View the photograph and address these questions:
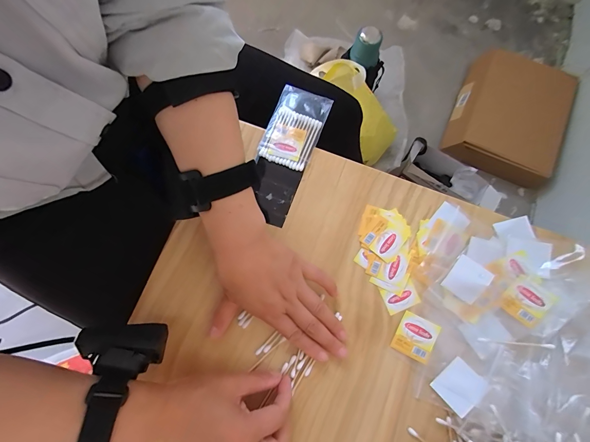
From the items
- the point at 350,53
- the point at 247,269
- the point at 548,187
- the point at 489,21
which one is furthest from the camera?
the point at 489,21

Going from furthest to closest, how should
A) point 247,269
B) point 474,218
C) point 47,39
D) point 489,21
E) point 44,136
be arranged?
point 489,21 → point 474,218 → point 247,269 → point 44,136 → point 47,39

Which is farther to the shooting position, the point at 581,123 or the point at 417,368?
the point at 581,123

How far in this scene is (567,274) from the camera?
0.327 m

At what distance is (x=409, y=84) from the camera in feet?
3.794

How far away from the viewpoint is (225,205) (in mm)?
258

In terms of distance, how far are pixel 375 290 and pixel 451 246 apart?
10.3 centimetres

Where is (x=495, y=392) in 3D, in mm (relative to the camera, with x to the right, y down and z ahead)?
(202, 174, 306)

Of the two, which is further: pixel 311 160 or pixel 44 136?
pixel 311 160

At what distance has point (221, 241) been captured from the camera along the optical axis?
0.272m

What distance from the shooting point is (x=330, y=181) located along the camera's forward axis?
371 millimetres

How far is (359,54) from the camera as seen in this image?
0.799m

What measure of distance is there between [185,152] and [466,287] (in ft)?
1.050

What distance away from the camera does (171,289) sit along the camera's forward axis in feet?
1.125

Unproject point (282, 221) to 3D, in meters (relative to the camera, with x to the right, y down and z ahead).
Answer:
(-0.015, 0.000, 0.358)

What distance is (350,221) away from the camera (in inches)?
14.19

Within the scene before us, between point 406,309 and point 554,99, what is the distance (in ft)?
3.743

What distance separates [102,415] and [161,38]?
0.286 m

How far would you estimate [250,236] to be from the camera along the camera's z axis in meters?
0.277

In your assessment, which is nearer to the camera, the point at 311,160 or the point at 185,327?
the point at 185,327

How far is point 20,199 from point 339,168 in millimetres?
300

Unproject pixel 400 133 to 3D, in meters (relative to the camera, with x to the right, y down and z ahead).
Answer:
(0.331, -0.276, 0.954)

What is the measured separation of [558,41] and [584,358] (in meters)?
1.308
